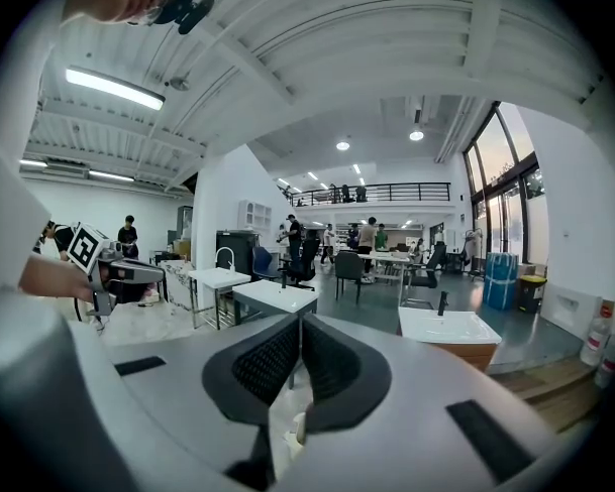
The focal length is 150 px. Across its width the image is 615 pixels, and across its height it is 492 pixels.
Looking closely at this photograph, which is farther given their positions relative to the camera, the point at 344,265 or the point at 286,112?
the point at 344,265

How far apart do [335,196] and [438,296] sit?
5.662 meters

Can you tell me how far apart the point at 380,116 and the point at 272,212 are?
15.823 feet

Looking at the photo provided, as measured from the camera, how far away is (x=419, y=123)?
358.2 centimetres

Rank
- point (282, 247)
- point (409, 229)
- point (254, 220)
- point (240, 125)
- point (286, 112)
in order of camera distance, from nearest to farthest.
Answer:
point (286, 112) < point (240, 125) < point (254, 220) < point (282, 247) < point (409, 229)

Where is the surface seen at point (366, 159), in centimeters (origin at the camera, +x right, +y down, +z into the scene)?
(244.4, -356.4, 562.8)

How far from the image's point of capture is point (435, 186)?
15.567 feet

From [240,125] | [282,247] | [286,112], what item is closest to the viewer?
[286,112]

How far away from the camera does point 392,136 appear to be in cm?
471.4

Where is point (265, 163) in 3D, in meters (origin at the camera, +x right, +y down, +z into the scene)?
(-2.040, -3.984, 6.705)

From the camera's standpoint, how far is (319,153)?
613.1 cm

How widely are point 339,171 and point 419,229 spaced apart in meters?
4.390

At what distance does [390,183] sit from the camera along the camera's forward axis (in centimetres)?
560.2

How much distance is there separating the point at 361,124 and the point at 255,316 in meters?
6.323

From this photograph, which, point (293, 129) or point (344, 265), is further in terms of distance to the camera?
point (293, 129)

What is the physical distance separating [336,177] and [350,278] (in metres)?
5.853

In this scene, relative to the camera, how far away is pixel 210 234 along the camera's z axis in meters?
2.133

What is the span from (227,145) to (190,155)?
131.0 centimetres

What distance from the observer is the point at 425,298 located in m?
2.203

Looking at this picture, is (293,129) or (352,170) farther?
(352,170)

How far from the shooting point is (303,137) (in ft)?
17.823

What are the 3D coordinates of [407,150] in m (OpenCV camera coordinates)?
(4.028, -3.792, 4.912)

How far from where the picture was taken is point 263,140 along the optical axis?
5.499m
